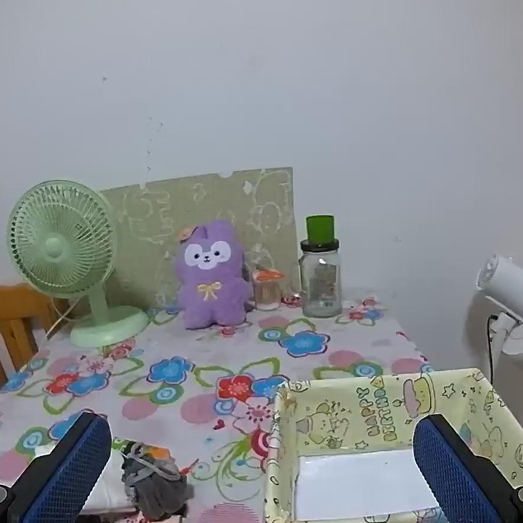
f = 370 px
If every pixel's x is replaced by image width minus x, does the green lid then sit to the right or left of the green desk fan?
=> left
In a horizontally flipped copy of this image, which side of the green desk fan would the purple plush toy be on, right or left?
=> left
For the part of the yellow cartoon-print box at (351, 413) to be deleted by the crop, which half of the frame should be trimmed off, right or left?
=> right
